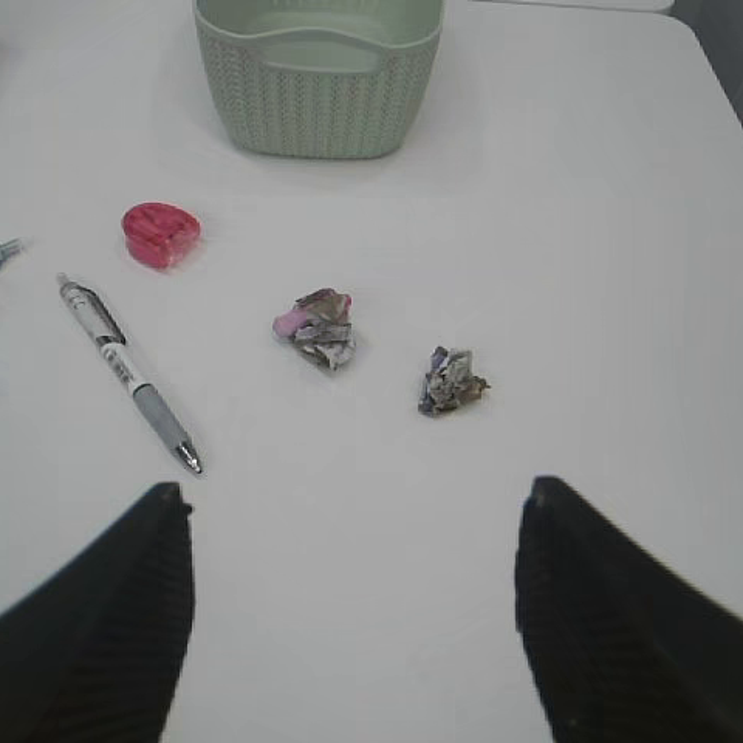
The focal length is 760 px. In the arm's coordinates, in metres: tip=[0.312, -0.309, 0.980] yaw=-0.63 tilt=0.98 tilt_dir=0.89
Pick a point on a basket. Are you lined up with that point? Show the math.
Basket: pixel (321, 101)
Where the gripper would land if lowered straight down: (300, 692)
Gap right in the picture ≈ 0.003 m
Gap up in the picture ≈ 0.324 m
Picture right, in the arm's axes = (cos(yaw), sin(yaw)) = (cos(-0.63), sin(-0.63)) = (0.808, -0.589)
Picture up, in the arm's axes = (-sin(yaw), cos(yaw)) = (0.589, 0.808)
Move = gap right × picture right + gap up × picture up = 0.003 × (0.808, -0.589) + 0.324 × (0.589, 0.808) = (0.193, 0.260) m
New position = tip + move = (0.312, -0.309) + (0.193, 0.260) = (0.505, -0.049) m
Distance to move = √(0.193² + 0.260²) = 0.324 m
Lined up (within 0.02 m)? 0.324 ≥ 0.02, so no
